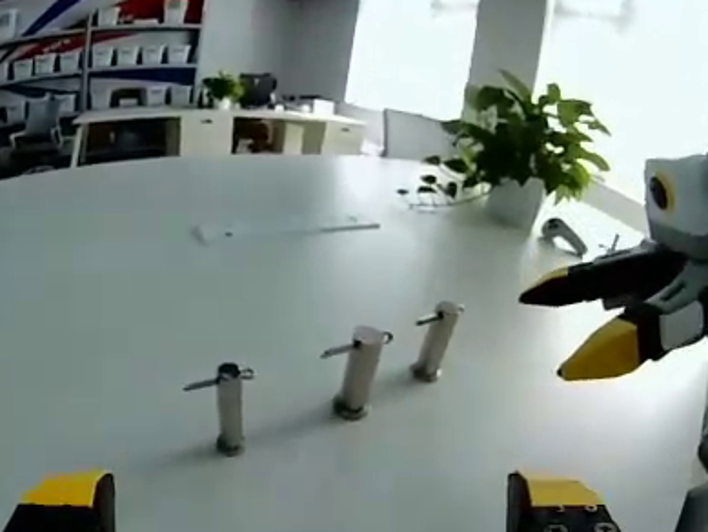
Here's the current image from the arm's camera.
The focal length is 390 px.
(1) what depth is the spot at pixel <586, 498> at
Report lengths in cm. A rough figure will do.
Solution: About 8 cm.
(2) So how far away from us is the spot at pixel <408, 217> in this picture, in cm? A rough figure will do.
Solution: About 73 cm.
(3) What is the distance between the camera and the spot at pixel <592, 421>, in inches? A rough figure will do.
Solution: About 11 in.
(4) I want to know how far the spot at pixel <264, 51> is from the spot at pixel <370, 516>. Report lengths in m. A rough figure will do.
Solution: About 5.72 m.
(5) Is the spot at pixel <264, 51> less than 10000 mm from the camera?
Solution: Yes.
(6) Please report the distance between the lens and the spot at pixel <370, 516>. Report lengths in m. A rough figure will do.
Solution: About 0.19 m.
